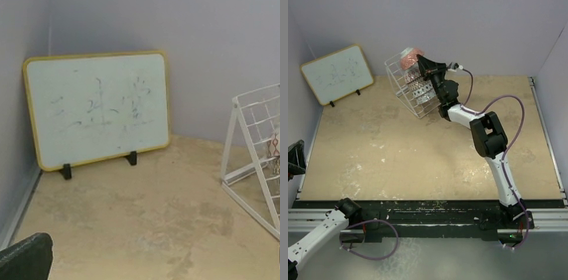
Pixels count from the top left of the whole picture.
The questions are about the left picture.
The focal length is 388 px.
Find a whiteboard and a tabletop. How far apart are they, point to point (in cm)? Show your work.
Whiteboard: pixel (96, 107), depth: about 77.2 cm
Tabletop: pixel (163, 262), depth: about 68.2 cm
Offset across the image: about 32.0 cm
Depth offset = 77.2 - 68.2 = 9.0 cm
Straight-line distance = sqrt(offset across the image^2 + depth offset^2) = sqrt(32.0^2 + 9.0^2) = 33.2 cm
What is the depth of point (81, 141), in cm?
77.3
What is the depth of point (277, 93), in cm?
88.5
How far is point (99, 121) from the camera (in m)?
0.784
